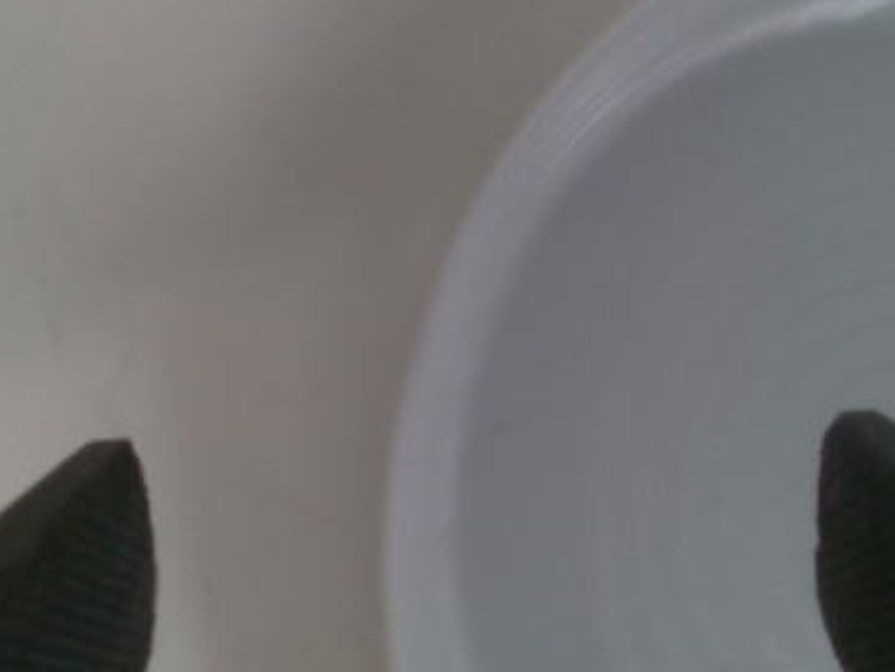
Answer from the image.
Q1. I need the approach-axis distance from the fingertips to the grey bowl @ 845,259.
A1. approx. 76mm

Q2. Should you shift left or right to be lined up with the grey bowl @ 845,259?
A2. right

